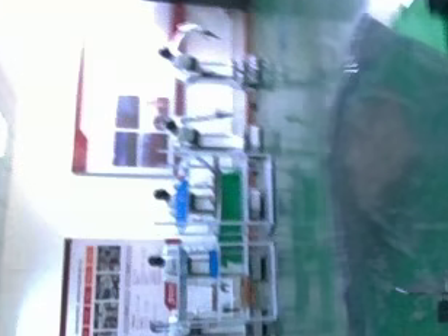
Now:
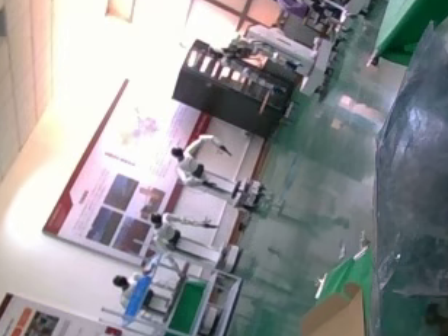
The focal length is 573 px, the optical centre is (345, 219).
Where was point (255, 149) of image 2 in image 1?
[238, 23]
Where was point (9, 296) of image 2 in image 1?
[68, 240]
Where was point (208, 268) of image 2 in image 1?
[237, 155]
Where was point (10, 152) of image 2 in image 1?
[8, 106]
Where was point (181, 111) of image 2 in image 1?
[153, 10]
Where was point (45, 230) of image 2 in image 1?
[74, 171]
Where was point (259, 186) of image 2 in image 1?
[257, 60]
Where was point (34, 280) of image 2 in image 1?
[83, 219]
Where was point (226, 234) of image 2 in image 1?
[242, 118]
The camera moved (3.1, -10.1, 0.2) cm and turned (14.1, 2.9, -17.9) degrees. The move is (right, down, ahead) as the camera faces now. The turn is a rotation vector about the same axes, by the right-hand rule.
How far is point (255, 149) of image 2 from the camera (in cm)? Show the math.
In image 1: (238, 23)
Lens distortion: small
With the camera's turn undone = (238, 23) rotated by (-14.1, -2.9, 17.9) degrees = (256, 142)
Parallax in y = 142 - 149 = -7 px, too small to triangulate
Depth ≈ 830.4 cm
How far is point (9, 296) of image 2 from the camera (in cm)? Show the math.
In image 1: (68, 240)
Lens distortion: small
With the camera's turn undone = (68, 240) rotated by (-14.1, -2.9, 17.9) degrees = (10, 288)
Parallax in y = 288 - 296 = -8 px, too small to triangulate
Depth ≈ 679.4 cm
